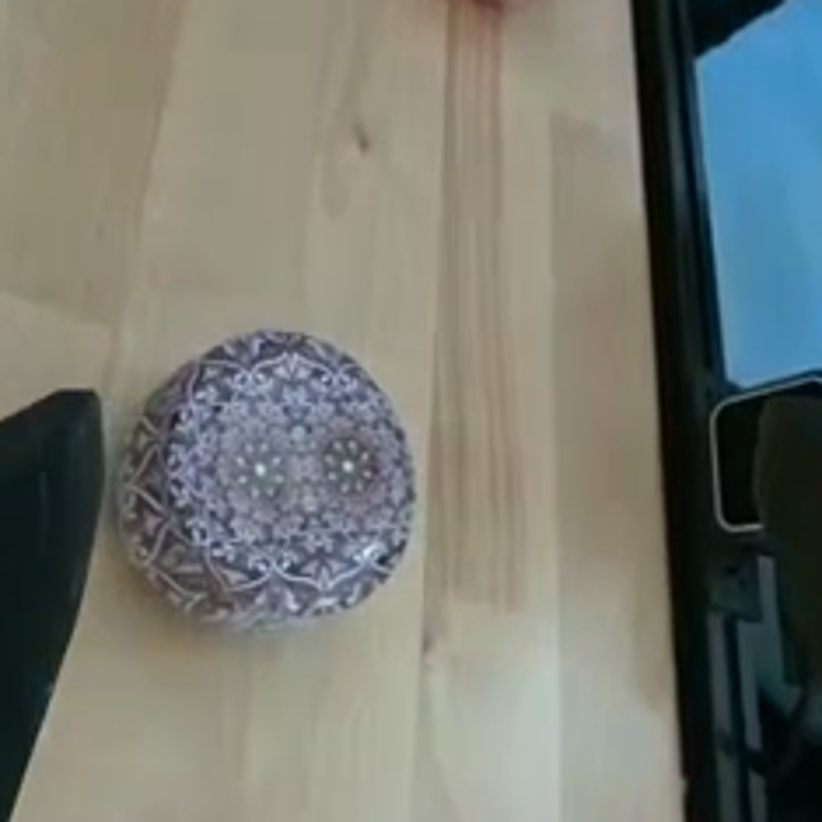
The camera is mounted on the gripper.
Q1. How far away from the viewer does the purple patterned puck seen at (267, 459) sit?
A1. about 241 mm

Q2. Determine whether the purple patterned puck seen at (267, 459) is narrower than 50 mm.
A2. nope

